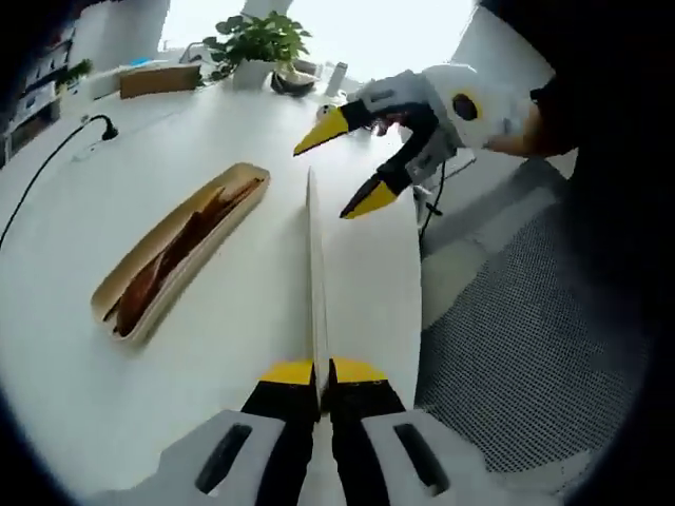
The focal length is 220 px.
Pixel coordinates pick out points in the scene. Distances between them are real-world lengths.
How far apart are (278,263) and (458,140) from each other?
203mm

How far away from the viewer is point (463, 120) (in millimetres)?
129

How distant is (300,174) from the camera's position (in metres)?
0.324

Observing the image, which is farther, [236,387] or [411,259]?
[411,259]

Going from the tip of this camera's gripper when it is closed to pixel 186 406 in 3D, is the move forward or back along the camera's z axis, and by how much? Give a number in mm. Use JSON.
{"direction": "back", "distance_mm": 23}

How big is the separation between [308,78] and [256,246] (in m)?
1.040

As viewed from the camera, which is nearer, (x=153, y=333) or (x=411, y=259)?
(x=153, y=333)

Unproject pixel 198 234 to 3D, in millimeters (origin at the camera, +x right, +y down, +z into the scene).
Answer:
(-119, -20, 175)

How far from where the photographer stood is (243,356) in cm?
14.3

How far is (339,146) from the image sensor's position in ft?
1.543

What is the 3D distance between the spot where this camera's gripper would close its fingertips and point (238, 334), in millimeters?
74

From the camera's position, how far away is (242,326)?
158 mm

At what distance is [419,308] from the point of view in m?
0.245

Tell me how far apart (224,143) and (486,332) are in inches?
17.83

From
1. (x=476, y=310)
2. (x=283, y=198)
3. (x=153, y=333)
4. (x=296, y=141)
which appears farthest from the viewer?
(x=296, y=141)

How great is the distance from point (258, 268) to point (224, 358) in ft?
0.289

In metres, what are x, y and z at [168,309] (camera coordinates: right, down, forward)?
(-0.127, 0.041, 0.137)

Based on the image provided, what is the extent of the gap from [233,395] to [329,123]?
0.209m

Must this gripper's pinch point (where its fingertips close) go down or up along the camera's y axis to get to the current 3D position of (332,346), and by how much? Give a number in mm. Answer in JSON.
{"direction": "down", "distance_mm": 24}

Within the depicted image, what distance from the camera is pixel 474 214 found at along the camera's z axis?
28.7cm

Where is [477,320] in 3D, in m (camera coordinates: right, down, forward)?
(0.160, 0.070, 0.200)

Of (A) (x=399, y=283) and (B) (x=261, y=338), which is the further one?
(A) (x=399, y=283)

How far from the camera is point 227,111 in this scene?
41.5 centimetres

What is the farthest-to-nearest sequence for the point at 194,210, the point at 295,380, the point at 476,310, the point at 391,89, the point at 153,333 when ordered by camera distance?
1. the point at 476,310
2. the point at 194,210
3. the point at 391,89
4. the point at 153,333
5. the point at 295,380

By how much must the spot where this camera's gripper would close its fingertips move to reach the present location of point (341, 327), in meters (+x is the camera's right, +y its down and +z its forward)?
(0.011, 0.012, 0.068)

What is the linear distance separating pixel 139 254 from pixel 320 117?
2.026 feet

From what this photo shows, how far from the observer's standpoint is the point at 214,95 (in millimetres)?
489
